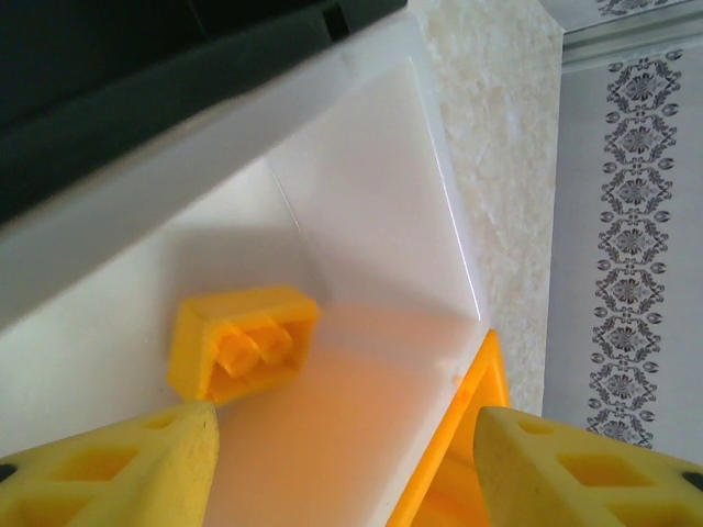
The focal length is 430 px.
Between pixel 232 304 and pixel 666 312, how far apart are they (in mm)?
540

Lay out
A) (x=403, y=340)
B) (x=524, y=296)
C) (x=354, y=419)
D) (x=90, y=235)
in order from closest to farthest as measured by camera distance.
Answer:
(x=90, y=235), (x=354, y=419), (x=403, y=340), (x=524, y=296)

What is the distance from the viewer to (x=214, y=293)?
16.7cm

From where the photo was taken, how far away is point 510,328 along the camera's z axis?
0.420 metres

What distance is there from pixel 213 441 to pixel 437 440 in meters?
0.086

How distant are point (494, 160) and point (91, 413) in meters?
0.338

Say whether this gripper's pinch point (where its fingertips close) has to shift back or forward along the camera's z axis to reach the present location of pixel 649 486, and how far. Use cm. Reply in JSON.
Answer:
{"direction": "back", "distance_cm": 3.3}

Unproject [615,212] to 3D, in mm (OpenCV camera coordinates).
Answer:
(331, -67, 522)

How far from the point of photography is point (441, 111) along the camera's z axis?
0.292 metres

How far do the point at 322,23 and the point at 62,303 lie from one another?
0.108 metres

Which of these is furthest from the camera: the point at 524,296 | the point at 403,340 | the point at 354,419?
the point at 524,296

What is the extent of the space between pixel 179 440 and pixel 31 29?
119 mm

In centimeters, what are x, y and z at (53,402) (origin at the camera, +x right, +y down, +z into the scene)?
(-8.7, 4.0, 12.7)

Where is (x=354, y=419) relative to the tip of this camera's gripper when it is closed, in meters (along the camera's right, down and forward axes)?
(0.003, 0.021, 0.061)

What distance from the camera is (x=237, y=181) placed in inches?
6.77

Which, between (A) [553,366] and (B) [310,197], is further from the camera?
(A) [553,366]

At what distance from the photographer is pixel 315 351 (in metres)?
0.188

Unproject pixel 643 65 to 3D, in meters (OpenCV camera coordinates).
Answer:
(0.348, -0.235, 0.497)

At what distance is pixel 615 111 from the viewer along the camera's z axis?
0.516m

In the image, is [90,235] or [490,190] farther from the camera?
[490,190]

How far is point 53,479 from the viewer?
0.062m

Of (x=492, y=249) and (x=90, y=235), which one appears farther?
(x=492, y=249)

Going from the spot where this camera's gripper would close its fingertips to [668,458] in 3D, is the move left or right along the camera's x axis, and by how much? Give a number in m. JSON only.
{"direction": "right", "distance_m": 0.051}

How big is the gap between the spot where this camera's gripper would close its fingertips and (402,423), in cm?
6.3

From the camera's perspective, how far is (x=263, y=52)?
0.087m

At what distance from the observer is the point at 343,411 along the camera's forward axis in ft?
0.523
